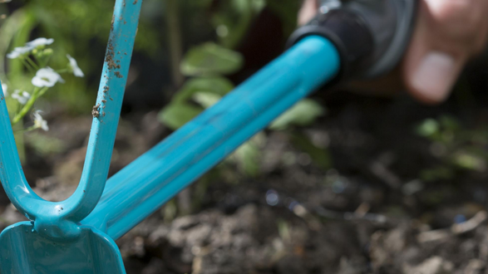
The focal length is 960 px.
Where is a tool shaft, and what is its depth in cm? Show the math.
Location: (212, 135)
Edges: (90, 225), (332, 46)
Span in the image = sqrt((332 - 90)^2 + (225 - 46)^2) = 301 px
Real span ≈ 13.8 cm
Depth = focal length * real span / span in the image = 960 * 13.8 / 301 = 44.0 cm
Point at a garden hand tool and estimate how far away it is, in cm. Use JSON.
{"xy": [55, 239], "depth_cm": 37.9}
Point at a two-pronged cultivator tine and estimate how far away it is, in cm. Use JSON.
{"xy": [101, 110], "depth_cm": 37.2}
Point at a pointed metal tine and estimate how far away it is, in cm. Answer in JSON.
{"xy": [110, 85], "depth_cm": 37.1}
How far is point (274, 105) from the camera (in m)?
0.470
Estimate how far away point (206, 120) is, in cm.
44.1
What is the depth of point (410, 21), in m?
0.552
